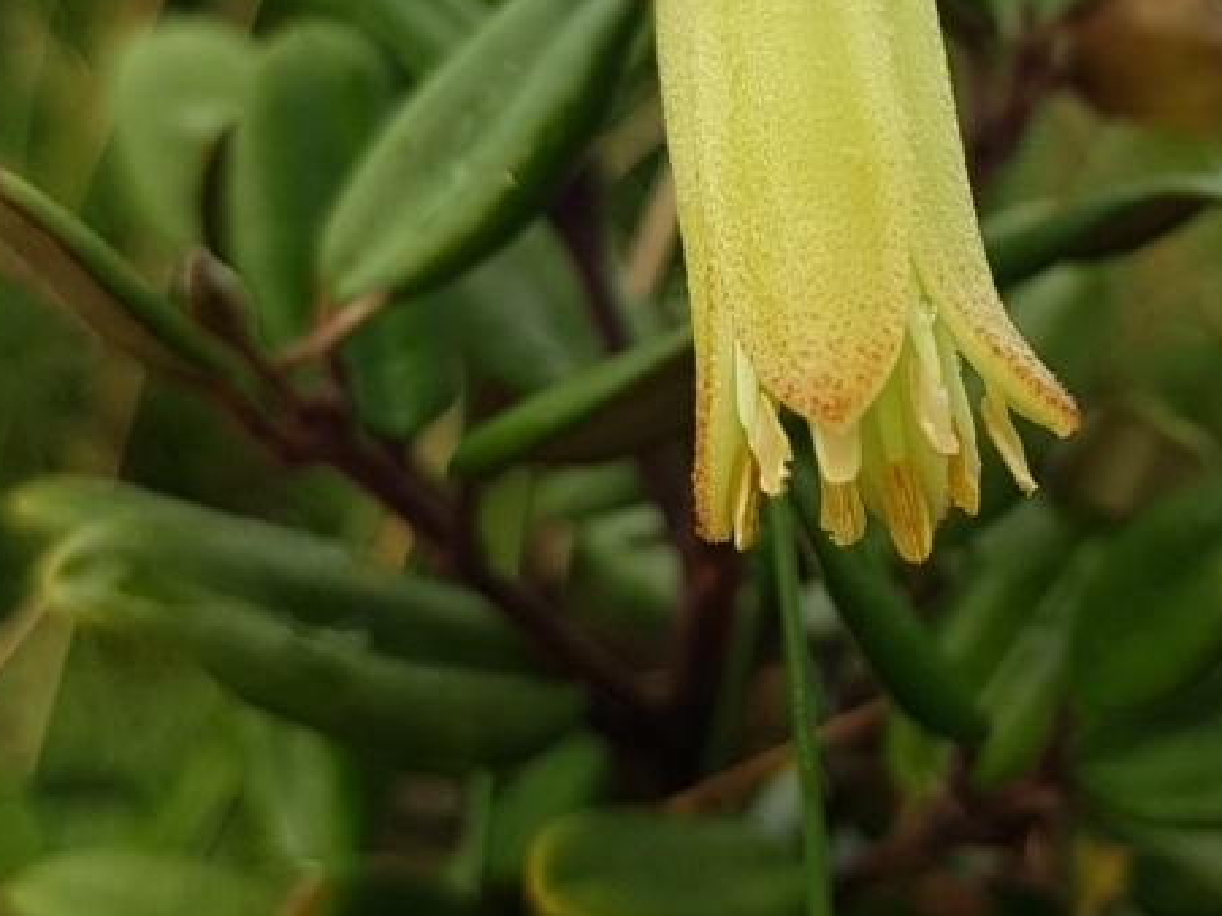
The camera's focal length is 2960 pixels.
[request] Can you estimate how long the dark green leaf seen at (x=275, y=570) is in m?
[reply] ~0.025 meters
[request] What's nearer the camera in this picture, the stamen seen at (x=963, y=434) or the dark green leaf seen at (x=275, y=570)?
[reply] the stamen
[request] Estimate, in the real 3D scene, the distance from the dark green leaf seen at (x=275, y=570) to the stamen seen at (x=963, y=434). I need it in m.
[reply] ~0.041 meters
